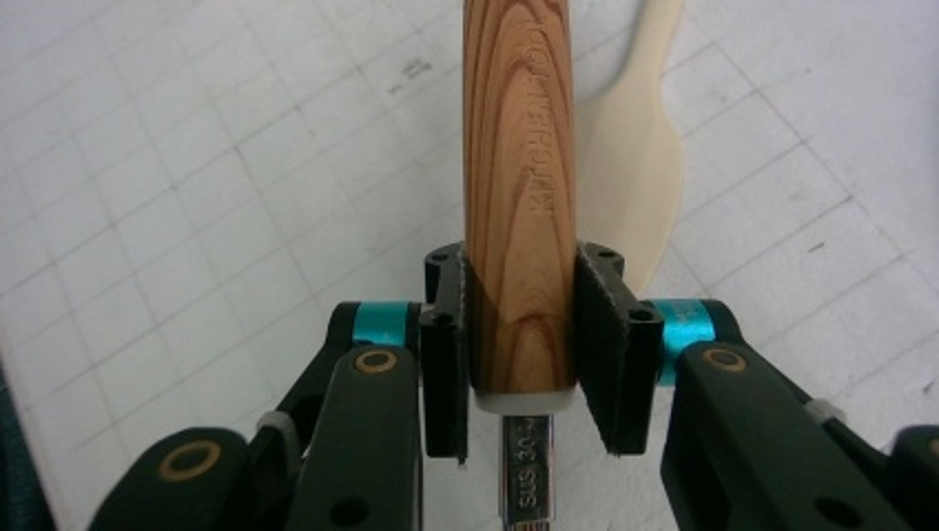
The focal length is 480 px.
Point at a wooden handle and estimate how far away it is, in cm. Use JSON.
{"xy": [517, 36], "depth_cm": 8.2}
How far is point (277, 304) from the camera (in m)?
0.145
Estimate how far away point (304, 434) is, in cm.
6.2
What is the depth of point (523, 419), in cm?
7.9
